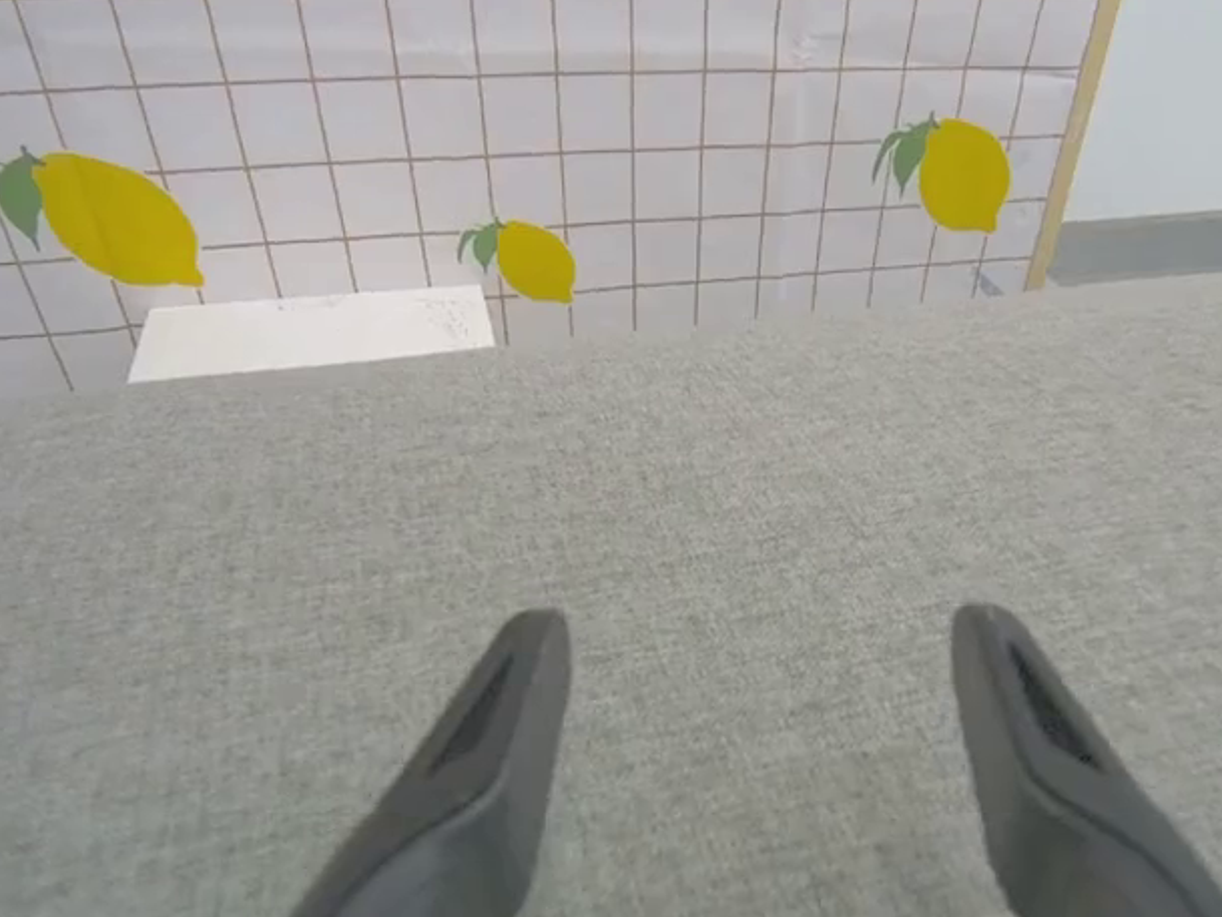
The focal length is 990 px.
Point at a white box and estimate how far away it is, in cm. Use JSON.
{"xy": [316, 336], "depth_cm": 60.6}
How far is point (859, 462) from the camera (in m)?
0.182
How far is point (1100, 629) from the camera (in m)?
0.147
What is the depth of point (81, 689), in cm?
13.1
